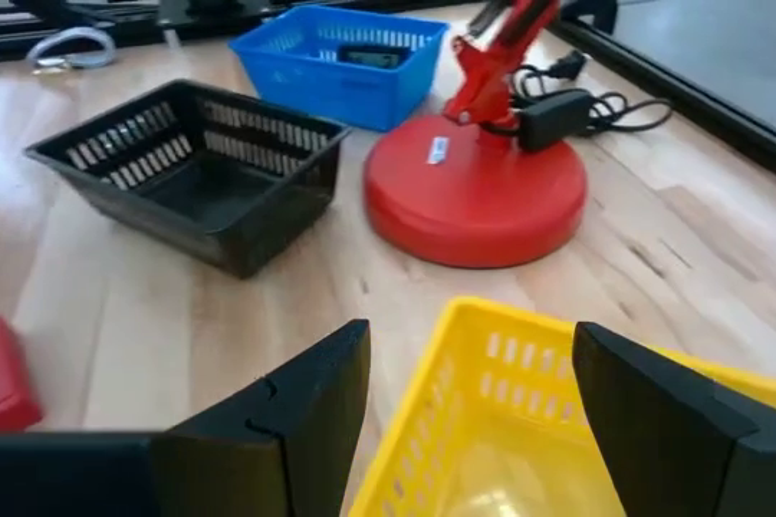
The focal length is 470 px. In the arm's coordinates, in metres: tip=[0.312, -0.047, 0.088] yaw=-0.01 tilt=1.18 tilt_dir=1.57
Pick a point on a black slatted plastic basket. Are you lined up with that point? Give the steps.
Black slatted plastic basket: at (203, 164)
Spot straight below the gripper: (460, 506)
Gap right in the picture ≈ -0.183 m
Gap up in the picture ≈ 0.239 m
Picture right, in the arm's axes = (cos(yaw), sin(yaw)) = (cos(-0.01), sin(-0.01)) = (1.000, -0.010)
Picture up, in the arm's axes = (-sin(yaw), cos(yaw)) = (0.010, 1.000)
Move = gap right × picture right + gap up × picture up = -0.183 × (1.000, -0.010) + 0.239 × (0.010, 1.000) = (-0.181, 0.241) m
Target = tip + move = (0.312, -0.047) + (-0.181, 0.241) = (0.131, 0.194) m
Length of the move = √((-0.181)² + 0.241²) = 0.301 m
Lined up (within 0.02 m)? 0.301 ≥ 0.02, so no
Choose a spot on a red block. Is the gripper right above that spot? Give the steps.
Red block: at (5, 410)
Spot straight below the gripper: (460, 506)
Gap right in the picture ≈ -0.190 m
Gap up in the picture ≈ 0.032 m
Picture right, in the arm's axes = (cos(yaw), sin(yaw)) = (cos(-0.01), sin(-0.01)) = (1.000, -0.010)
Picture up, in the arm's axes = (-sin(yaw), cos(yaw)) = (0.010, 1.000)
Move = gap right × picture right + gap up × picture up = -0.190 × (1.000, -0.010) + 0.032 × (0.010, 1.000) = (-0.190, 0.034) m
Target = tip + move = (0.312, -0.047) + (-0.190, 0.034) = (0.122, -0.013) m
Length of the move = √((-0.190)² + 0.034²) = 0.193 m
Lined up (within 0.02 m)? 0.193 ≥ 0.02, so no
